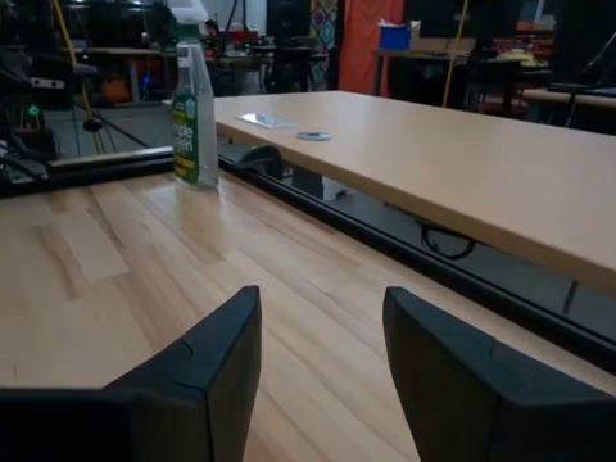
> depth from camera for the spot at pixel (16, 282)
(Unit: centimetres)
Its depth is about 38.8 cm.
> Is the spot at pixel (140, 295) nearer to the camera than the spot at pixel (223, 339), or the other way round?
the spot at pixel (223, 339)
> Give me the depth of the spot at pixel (465, 121). (Unit: centimetres)
109.3 cm, roughly.
> How far is the spot at pixel (132, 57) from where the picture was taken? (Unit: centimetres)
It's roughly 452.6 cm from the lens.
> distance from camera to the spot at pixel (501, 109)? (Unit: centimetres)
271.1 cm, roughly.
> the depth at the spot at pixel (114, 312)? (Unit: centimetres)
Depth: 35.6 cm.
